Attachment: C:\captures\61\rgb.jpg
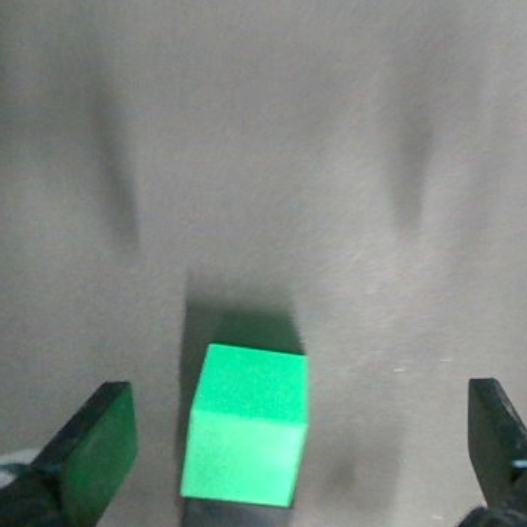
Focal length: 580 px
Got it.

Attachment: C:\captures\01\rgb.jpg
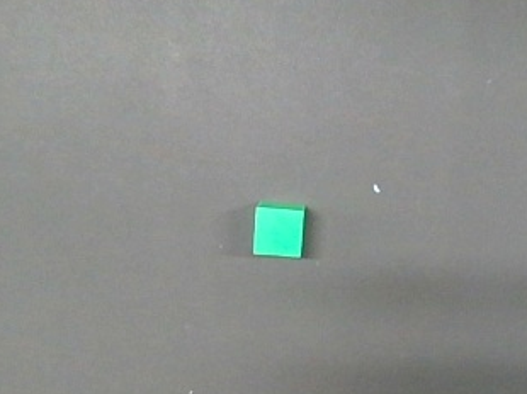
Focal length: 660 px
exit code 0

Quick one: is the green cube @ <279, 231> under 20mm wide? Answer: No.
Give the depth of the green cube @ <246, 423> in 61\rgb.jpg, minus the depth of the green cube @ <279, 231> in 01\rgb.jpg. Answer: -321mm.
